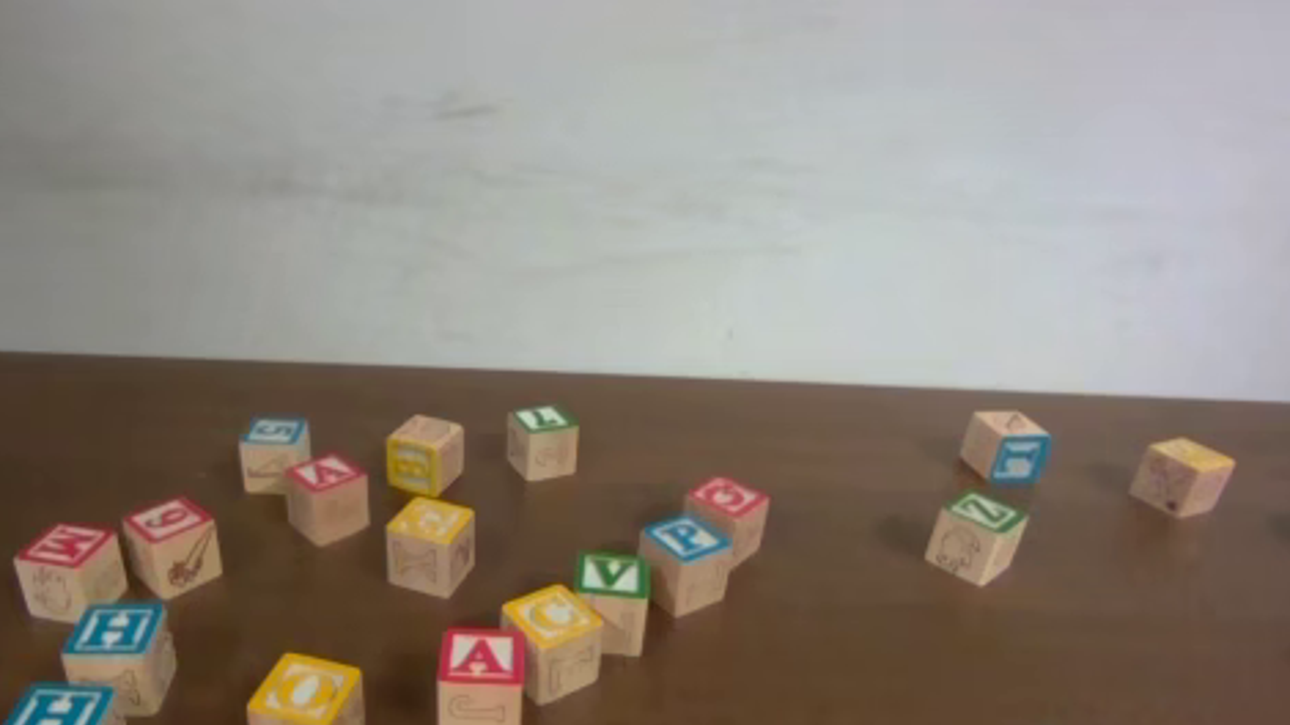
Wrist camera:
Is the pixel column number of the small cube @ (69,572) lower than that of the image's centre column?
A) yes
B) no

A)

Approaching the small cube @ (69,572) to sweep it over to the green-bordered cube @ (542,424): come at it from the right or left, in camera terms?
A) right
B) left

B)

